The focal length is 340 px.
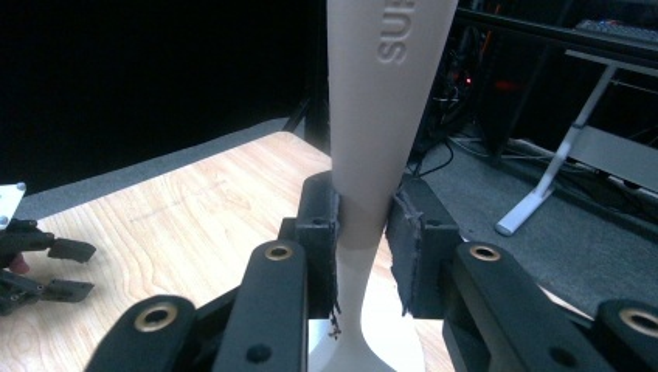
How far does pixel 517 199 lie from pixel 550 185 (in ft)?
0.48

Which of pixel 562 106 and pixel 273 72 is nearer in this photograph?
pixel 273 72

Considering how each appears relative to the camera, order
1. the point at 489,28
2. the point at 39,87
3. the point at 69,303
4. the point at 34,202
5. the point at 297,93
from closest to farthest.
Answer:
the point at 69,303, the point at 489,28, the point at 39,87, the point at 34,202, the point at 297,93

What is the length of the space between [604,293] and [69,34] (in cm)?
191.9

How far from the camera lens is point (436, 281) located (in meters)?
0.08

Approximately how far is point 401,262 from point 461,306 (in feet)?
0.06

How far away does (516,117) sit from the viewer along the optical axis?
1552mm

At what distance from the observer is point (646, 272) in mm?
1258

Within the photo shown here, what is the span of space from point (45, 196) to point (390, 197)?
166.6 centimetres

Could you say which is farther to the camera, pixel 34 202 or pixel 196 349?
pixel 34 202

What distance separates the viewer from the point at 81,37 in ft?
3.31

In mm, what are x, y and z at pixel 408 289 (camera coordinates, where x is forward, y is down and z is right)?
(80, 25, 19)

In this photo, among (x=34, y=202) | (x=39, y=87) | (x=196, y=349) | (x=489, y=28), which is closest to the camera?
(x=196, y=349)

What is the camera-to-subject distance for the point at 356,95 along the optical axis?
69 millimetres

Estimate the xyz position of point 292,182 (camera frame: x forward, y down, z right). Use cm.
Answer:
(56.9, -0.6, -6.0)

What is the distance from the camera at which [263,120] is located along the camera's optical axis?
5.363 feet

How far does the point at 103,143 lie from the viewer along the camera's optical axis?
3.926 feet

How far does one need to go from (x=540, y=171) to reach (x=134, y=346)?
207.9 centimetres

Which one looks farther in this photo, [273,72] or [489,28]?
[273,72]

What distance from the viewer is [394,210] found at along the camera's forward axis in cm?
9.0

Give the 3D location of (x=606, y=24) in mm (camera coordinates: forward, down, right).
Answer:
(1090, -526, 902)

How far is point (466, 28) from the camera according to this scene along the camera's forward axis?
5.626 feet

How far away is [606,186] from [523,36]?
1.25 metres
